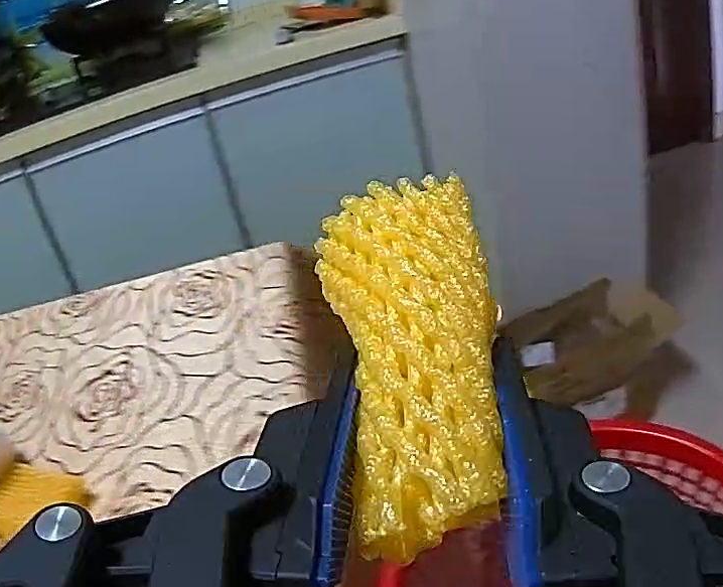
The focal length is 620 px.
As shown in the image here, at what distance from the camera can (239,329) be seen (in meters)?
0.500

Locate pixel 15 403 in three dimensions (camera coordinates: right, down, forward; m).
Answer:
(-0.300, 0.103, 0.474)

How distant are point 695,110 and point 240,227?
1.801 m

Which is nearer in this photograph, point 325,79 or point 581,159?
point 581,159

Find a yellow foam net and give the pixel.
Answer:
(423, 354)

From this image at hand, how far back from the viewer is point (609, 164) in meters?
0.995

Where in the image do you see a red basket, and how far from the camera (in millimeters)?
[675,454], 309 millimeters

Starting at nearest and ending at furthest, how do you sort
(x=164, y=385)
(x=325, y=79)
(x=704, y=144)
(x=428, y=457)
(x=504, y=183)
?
(x=428, y=457) < (x=164, y=385) < (x=504, y=183) < (x=325, y=79) < (x=704, y=144)

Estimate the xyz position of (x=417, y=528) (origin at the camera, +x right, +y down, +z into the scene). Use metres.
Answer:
(0.008, 0.037, 0.091)

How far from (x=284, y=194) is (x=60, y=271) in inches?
18.46

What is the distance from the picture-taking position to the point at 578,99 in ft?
3.006

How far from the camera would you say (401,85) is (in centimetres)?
111.0

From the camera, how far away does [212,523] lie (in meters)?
0.073

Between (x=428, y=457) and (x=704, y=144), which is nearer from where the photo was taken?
(x=428, y=457)

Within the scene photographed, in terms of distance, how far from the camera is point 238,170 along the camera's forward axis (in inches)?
43.73

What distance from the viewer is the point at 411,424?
0.100m

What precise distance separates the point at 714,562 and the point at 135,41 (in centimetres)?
137.9

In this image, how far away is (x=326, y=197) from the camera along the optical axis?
1.180 metres

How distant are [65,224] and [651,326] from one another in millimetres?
1077
